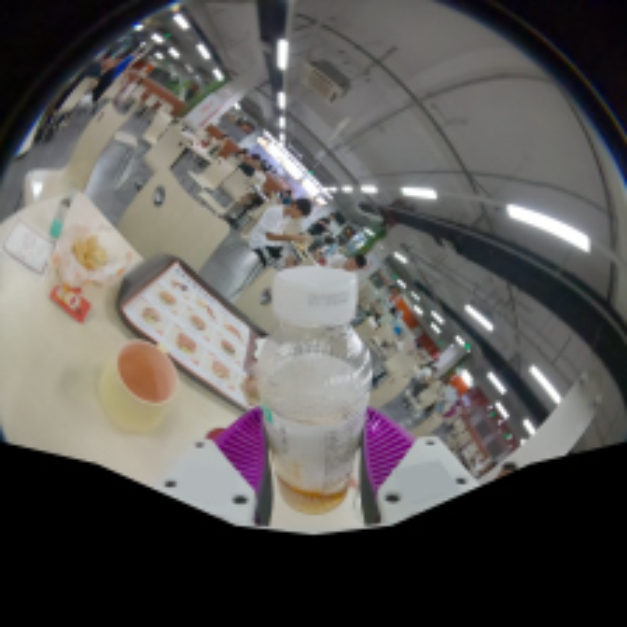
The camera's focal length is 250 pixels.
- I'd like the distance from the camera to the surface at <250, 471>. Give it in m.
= 0.08
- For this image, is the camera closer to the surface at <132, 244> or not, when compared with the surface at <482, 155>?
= Yes
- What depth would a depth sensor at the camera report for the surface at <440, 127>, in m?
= 2.47
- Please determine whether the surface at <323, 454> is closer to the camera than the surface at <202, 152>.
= Yes
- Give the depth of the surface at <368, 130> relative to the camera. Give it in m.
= 4.13
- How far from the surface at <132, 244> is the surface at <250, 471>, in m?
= 0.82
